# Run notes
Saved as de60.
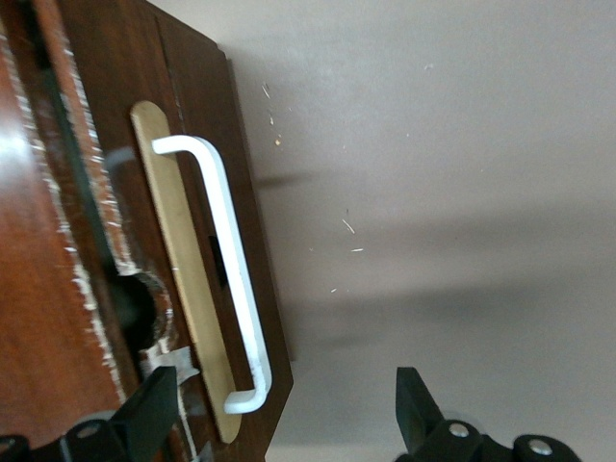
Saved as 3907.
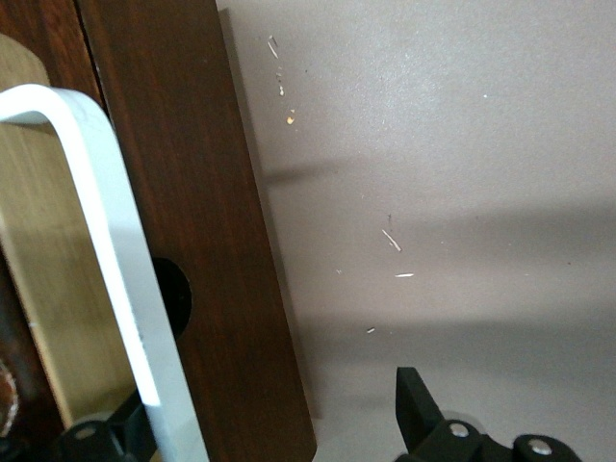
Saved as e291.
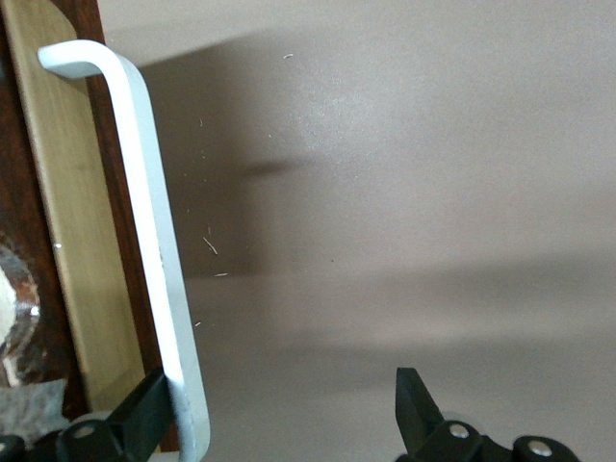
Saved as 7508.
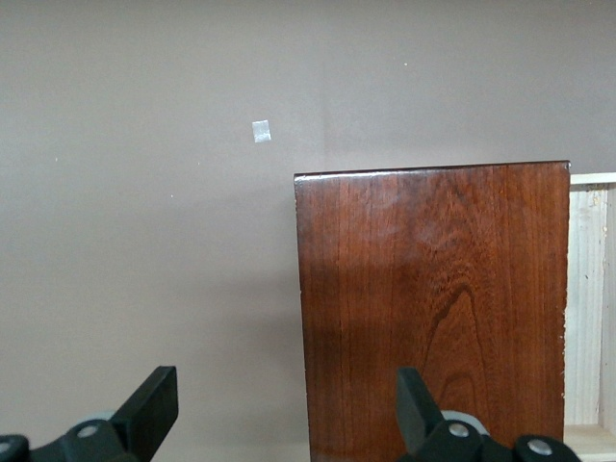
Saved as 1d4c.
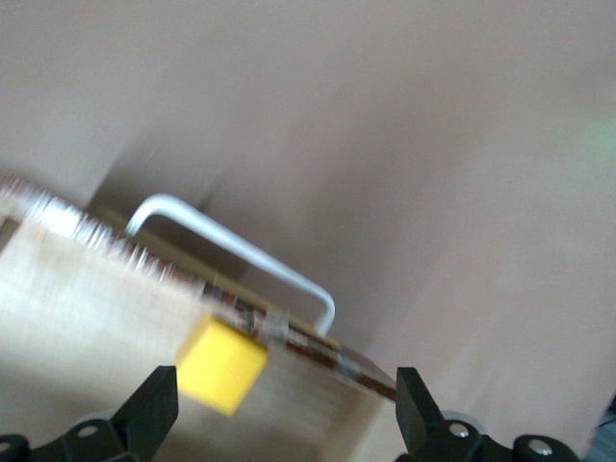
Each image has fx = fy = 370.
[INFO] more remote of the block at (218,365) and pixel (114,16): pixel (114,16)
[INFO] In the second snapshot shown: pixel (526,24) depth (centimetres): 18
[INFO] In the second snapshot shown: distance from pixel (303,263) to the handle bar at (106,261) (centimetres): 16
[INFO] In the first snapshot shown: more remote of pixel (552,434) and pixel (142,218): pixel (552,434)
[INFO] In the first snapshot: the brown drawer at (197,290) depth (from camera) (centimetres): 21
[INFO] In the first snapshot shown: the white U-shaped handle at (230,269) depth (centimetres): 21
